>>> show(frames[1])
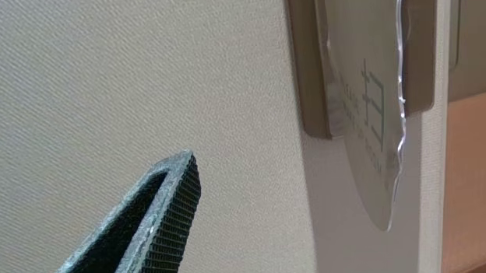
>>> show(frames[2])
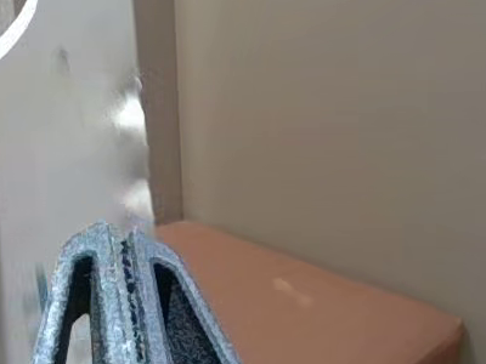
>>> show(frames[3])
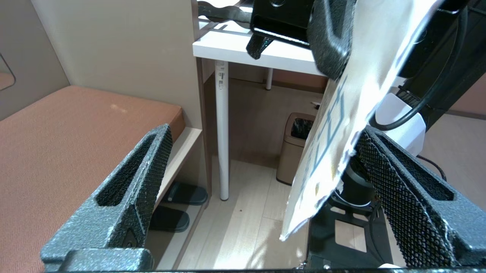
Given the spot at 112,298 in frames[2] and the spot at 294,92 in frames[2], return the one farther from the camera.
the spot at 294,92 in frames[2]
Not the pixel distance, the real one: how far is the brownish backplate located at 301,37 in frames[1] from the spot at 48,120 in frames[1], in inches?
4.5 inches
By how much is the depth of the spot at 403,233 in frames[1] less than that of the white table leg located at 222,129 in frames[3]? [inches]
20.5 inches
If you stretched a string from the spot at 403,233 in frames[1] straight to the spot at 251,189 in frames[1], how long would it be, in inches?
4.8 inches
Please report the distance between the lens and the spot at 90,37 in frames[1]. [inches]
8.7 inches
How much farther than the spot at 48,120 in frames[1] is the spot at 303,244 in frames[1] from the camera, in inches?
2.8 inches
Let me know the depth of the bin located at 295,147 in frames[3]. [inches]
40.3 inches
